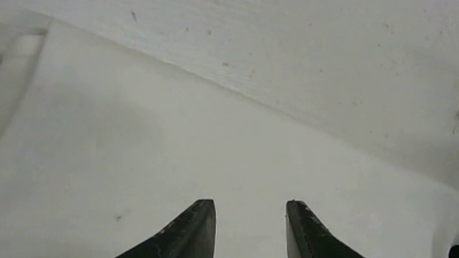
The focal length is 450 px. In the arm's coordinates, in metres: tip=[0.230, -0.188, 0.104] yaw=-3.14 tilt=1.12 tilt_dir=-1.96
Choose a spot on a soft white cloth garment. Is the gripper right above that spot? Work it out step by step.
Soft white cloth garment: pixel (106, 140)
Going straight down, the gripper lands at: (138, 210)
Error right in the image ~ -0.017 m
Error up in the image ~ 0.034 m
Image right, in the arm's axes = (cos(yaw), sin(yaw)) = (cos(-3.14), sin(-3.14)) = (-1.000, -0.002)
Image up, in the arm's axes = (-sin(yaw), cos(yaw)) = (0.002, -1.000)
Move = error right * image right + error up * image up = -0.017 * (-1.000, -0.002) + 0.034 * (0.002, -1.000) = (0.017, -0.034) m
New position = tip + move = (0.230, -0.188) + (0.017, -0.034) = (0.247, -0.222) m
Length of the move = sqrt(0.017**2 + (-0.034)**2) = 0.038 m
Lined up (within 0.02 m)? 0.038 >= 0.02, so no
